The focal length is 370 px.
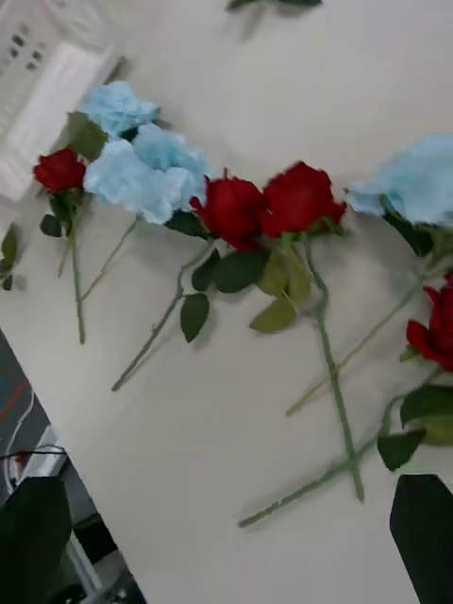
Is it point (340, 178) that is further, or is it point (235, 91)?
point (235, 91)

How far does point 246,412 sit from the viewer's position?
390 mm

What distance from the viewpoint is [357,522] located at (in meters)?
0.316

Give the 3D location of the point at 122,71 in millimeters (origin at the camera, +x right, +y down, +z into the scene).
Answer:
(-176, -411, 650)

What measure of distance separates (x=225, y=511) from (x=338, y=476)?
4.95 inches

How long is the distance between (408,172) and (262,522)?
1.094ft

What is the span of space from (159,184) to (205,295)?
13.8 cm

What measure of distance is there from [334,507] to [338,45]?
19.50 inches

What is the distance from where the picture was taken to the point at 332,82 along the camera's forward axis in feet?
1.384

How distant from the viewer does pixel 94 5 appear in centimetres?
57.6

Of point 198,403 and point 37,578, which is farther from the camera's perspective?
point 198,403

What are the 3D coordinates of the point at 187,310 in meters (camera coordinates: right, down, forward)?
(-0.039, 0.009, 0.425)

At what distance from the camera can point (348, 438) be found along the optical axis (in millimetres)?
333

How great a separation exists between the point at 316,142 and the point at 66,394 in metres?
0.475

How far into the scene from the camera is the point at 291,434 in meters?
0.361

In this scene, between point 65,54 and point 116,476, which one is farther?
point 65,54

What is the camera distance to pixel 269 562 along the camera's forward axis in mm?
345

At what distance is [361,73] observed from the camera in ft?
1.330

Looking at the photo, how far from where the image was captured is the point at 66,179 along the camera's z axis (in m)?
0.573

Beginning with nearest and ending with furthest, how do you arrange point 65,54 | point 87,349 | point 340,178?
point 340,178 < point 87,349 < point 65,54

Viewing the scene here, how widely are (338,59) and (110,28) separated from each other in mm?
399

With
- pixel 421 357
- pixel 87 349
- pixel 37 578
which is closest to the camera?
pixel 37 578

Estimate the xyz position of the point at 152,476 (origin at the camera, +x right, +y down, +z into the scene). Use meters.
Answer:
(-0.081, 0.203, 0.433)
